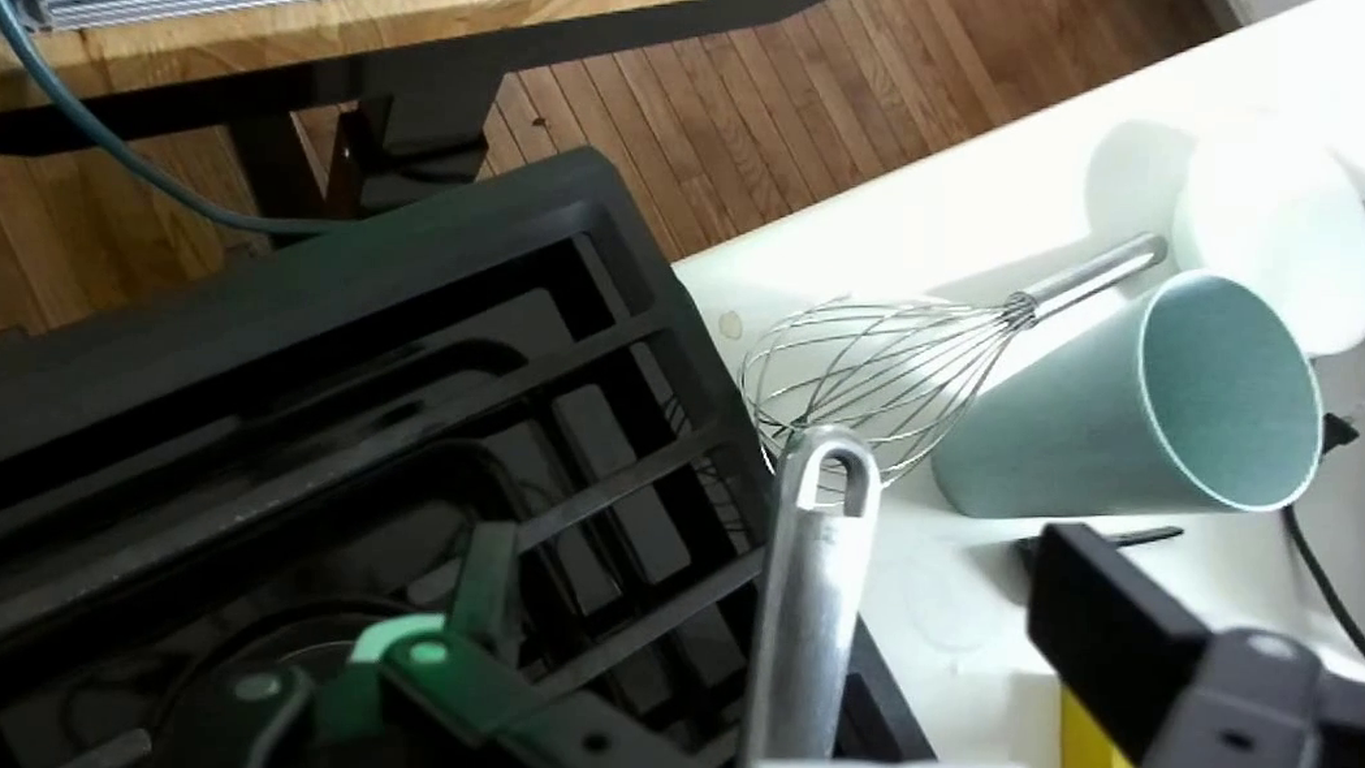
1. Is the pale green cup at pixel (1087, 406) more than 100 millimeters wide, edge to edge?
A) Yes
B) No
B
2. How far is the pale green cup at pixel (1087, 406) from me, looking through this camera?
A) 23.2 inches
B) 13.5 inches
B
